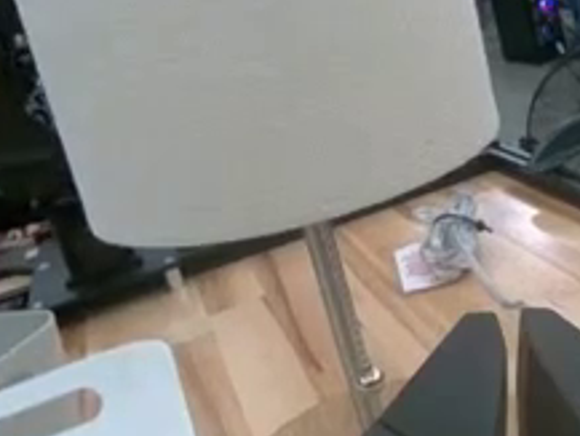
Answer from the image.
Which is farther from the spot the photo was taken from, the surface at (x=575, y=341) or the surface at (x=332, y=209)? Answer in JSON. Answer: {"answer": "surface at (x=332, y=209)"}
